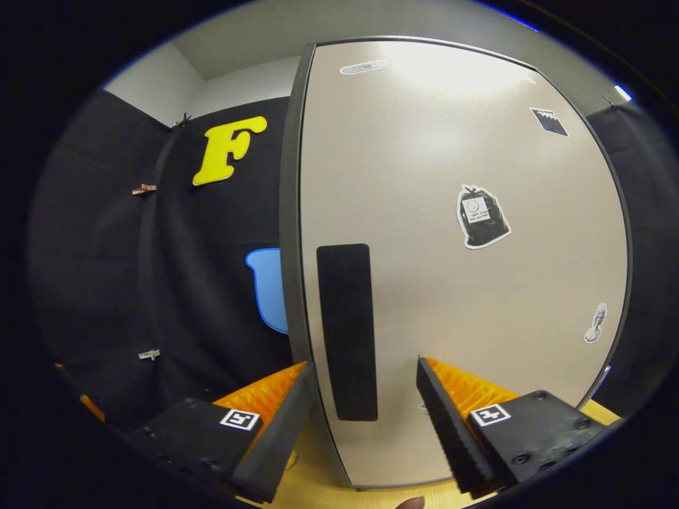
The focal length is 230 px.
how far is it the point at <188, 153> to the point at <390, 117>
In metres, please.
0.879 m
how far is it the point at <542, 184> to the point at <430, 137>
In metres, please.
0.135 m
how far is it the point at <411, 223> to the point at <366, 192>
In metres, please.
0.044 m
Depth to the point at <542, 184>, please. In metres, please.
0.156 m
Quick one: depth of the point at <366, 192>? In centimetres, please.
17.0 cm
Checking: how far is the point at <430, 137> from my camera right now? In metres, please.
0.169 m
